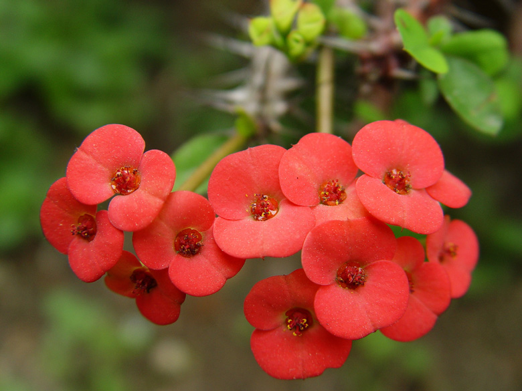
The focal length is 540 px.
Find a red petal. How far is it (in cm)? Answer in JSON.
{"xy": [266, 232], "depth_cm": 6.3}
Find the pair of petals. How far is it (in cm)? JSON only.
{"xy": [377, 271], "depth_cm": 6.5}
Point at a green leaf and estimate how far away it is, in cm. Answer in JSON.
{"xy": [472, 95], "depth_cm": 8.8}
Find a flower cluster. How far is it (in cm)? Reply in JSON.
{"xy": [278, 226], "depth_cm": 6.4}
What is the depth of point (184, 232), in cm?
6.8
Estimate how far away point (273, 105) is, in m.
0.100
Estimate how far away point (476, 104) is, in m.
0.087
